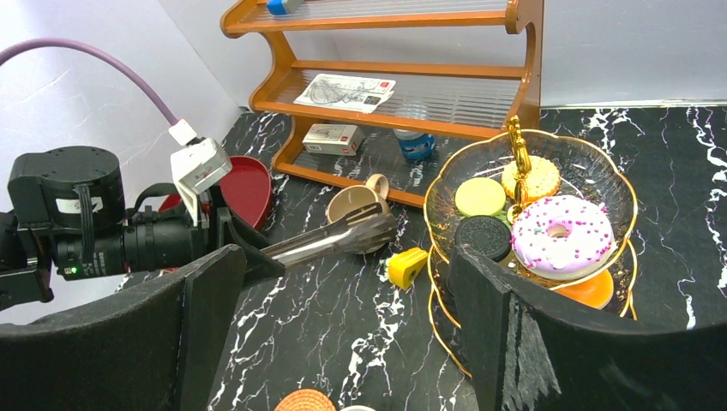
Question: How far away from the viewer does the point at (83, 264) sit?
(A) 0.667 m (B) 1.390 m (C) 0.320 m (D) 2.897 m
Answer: (C) 0.320 m

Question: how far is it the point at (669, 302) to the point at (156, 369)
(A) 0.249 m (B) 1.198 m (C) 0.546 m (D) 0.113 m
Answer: (C) 0.546 m

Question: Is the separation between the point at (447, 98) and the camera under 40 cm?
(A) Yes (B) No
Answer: (B) No

